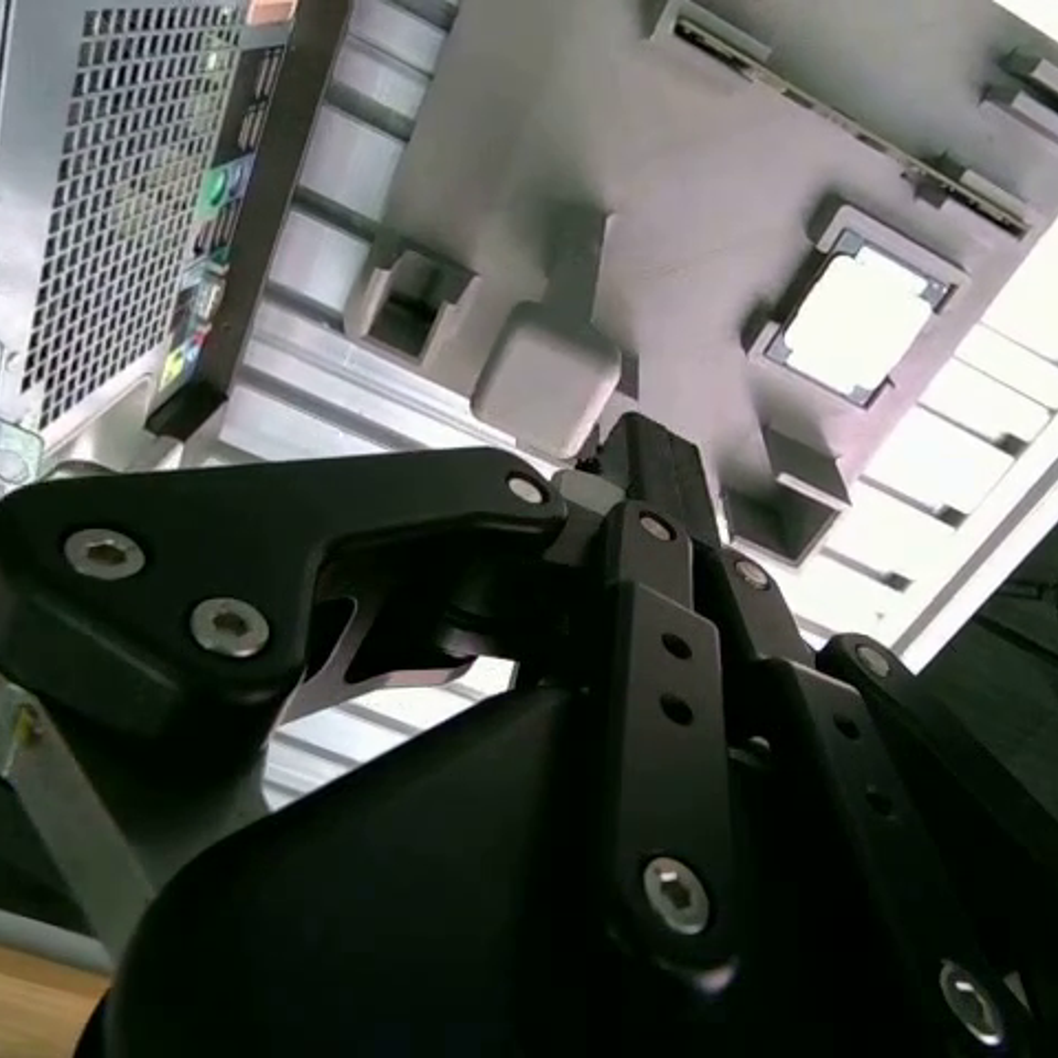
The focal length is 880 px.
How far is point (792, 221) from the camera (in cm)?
31.7
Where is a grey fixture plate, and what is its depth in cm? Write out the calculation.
Pixel: (558, 109)
Opposite edges: (436, 83), (989, 302)
Span in the image = √((989 - 436)² + (302 - 83)²) = 595 px
Actual span ≈ 21.7 cm
Depth = focal length × actual span / span in the image = 880 × 21.7 / 595 = 32.1 cm
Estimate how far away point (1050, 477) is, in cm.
37.3
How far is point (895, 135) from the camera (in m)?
0.30
